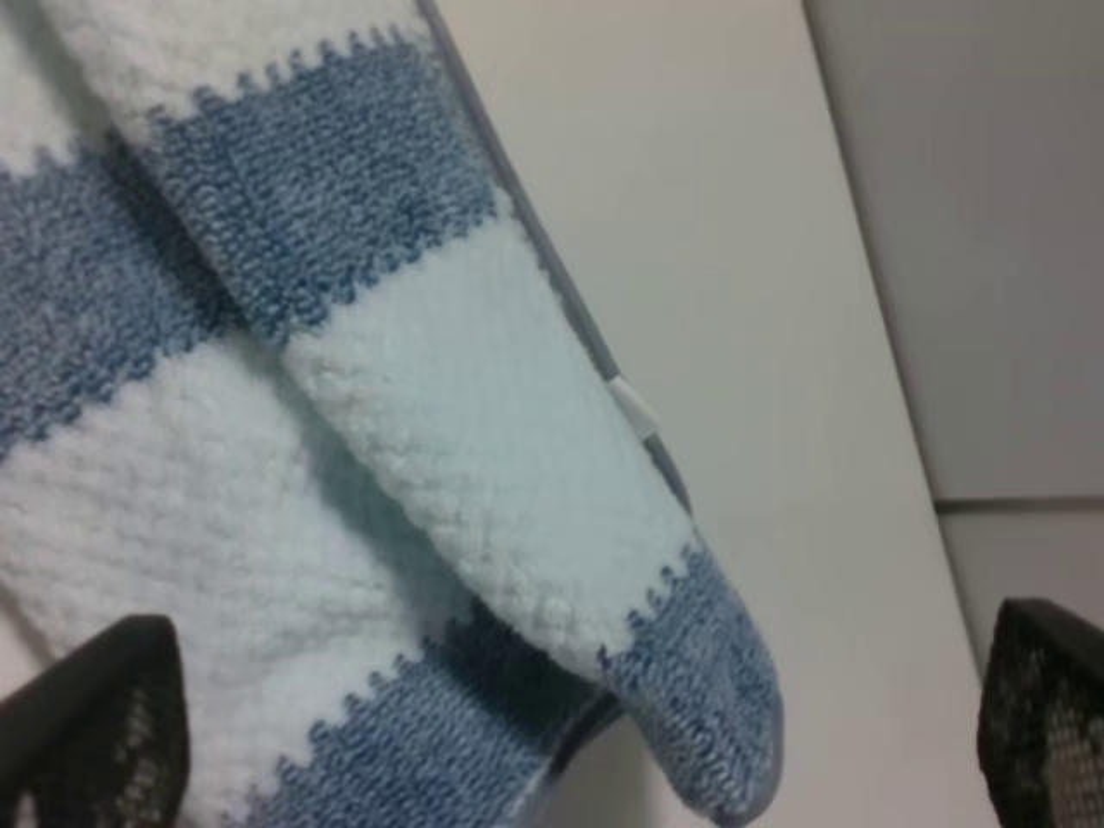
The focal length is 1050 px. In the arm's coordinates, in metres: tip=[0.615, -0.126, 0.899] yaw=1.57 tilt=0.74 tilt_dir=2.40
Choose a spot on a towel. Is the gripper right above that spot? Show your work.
Towel: pixel (313, 426)
Where the gripper would land: (233, 615)
Gap right in the image ≈ 0.011 m
Gap up in the image ≈ 0.040 m
Image right, in the arm's axes = (cos(yaw), sin(yaw)) = (cos(1.57), sin(1.57)) = (0.001, 1.000)
Image up, in the arm's axes = (-sin(yaw), cos(yaw)) = (-1.000, 0.001)
Move = gap right × image right + gap up × image up = 0.011 × (0.001, 1.000) + 0.040 × (-1.000, 0.001) = (-0.040, 0.011) m
Target = tip + move = (0.615, -0.126) + (-0.040, 0.011) = (0.575, -0.115) m
Length of the move = √((-0.040)² + 0.011²) = 0.041 m
Lined up (within 0.02 m)? 0.041 ≥ 0.02, so no
